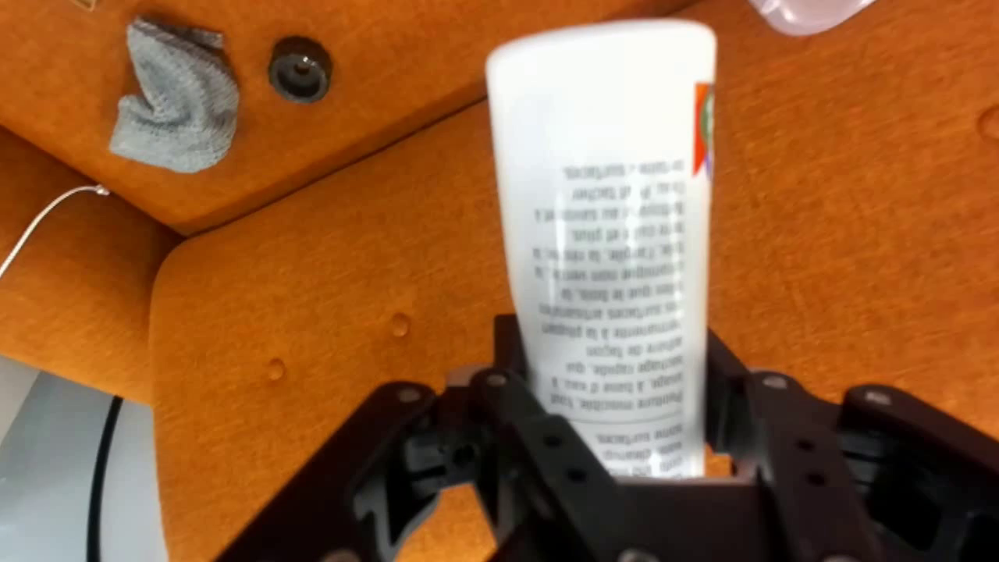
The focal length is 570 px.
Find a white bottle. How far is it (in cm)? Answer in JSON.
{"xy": [602, 100], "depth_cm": 11.5}
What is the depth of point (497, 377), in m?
0.125
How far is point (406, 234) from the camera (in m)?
0.625
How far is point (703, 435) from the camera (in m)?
0.146
